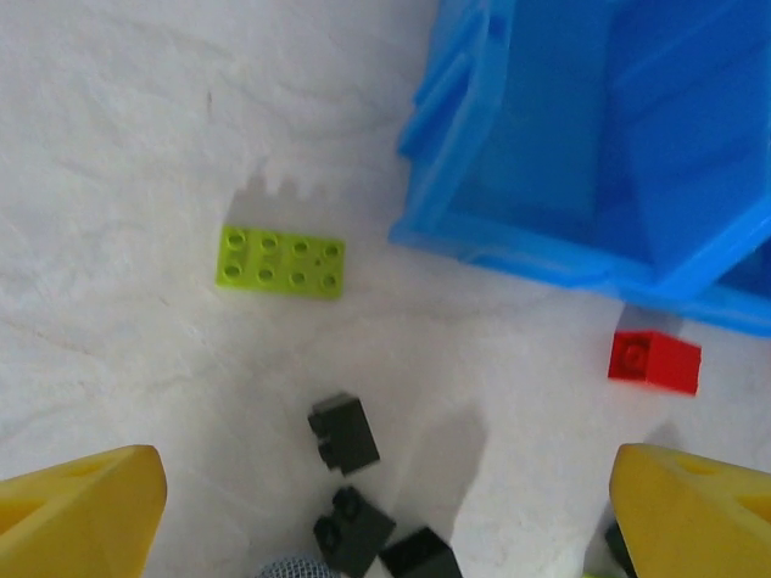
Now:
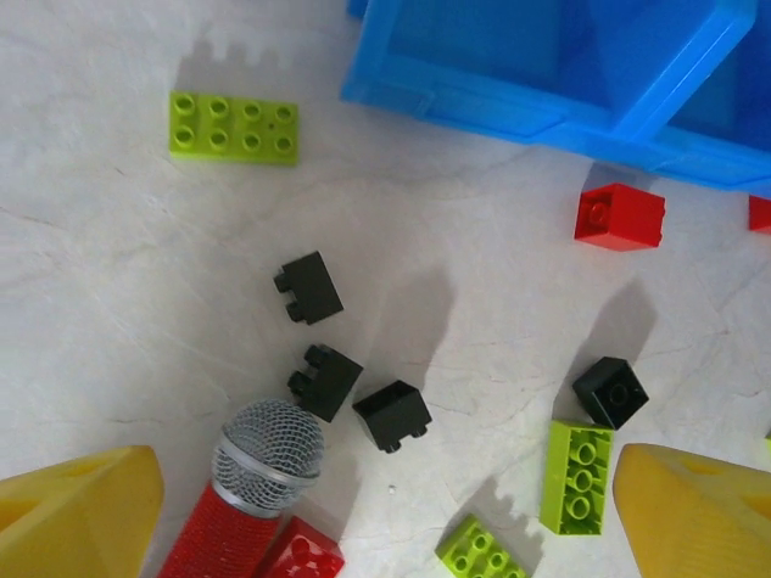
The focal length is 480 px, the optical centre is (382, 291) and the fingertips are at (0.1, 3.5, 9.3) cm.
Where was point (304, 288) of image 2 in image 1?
[343, 436]
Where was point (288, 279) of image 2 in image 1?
[325, 425]
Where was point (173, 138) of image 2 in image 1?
[221, 272]
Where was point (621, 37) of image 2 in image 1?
[663, 198]
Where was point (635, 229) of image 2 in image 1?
[672, 377]
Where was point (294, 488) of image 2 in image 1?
out of view
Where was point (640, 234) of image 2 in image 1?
[677, 382]
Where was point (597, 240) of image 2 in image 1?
[632, 382]
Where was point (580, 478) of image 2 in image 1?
out of view
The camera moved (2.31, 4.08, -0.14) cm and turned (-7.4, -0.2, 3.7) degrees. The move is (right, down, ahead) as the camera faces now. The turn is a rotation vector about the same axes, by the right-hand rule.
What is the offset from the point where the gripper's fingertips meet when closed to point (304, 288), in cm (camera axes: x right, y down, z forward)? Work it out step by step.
Match in image 1: (343, 436)
Lens distortion: small
Without the rotation = (343, 436) rotated by (7.4, 0.2, -3.7) degrees = (353, 373)
Disparity in y = 373 − 288 = 85 px
Pixels from centre = 373 − 291 = 82 px
Depth = (focal length × move down − pixels from centre × move ahead) ÷ disparity = (480 × 4.08 − 82 × (-0.14)) ÷ 85 = (1958.4 − (-11.48)) ÷ 85 = 1969.88 ÷ 85 = 23.2 cm
Right of the camera = (x − centre x) × depth ÷ focal length = (304 − 382) × 23.2 ÷ 480 = -3.8 cm
Down from the camera = (y − centre y) × depth ÷ focal length = (288 − 291) × 23.2 ÷ 480 = -0.1 cm
Offset = (right, down, depth) − fingertips = (-3.8, -0.1, 23.2) − (0.1, 3.5, 9.3) = (-3.9, -3.6, 13.9) cm
Would the fingertips close on that exact spot? no
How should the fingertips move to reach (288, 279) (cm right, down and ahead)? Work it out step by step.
Match in image 1: (325, 425)
Lens distortion: small
Without the rotation = (325, 425) rotated by (7.4, 0.2, -3.7) degrees = (335, 363)
Disparity in y = 363 − 279 = 84 px
Pixels from centre = 363 − 291 = 72 px
Depth = (focal length × move down − pixels from centre × move ahead) ÷ disparity = (480 × 4.08 − 72 × (-0.14)) ÷ 84 = (1958.4 − (-10.08)) ÷ 84 = 1968.48 ÷ 84 = 23.4 cm
Right of the camera = (x − centre x) × depth ÷ focal length = (288 − 382) × 23.4 ÷ 480 = -4.6 cm
Down from the camera = (y − centre y) × depth ÷ focal length = (279 − 291) × 23.4 ÷ 480 = -0.6 cm
Offset = (right, down, depth) − fingertips = (-4.6, -0.6, 23.4) − (0.1, 3.5, 9.3) = (-4.7, -4.1, 14.1) cm
Would the fingertips close on that exact spot? no
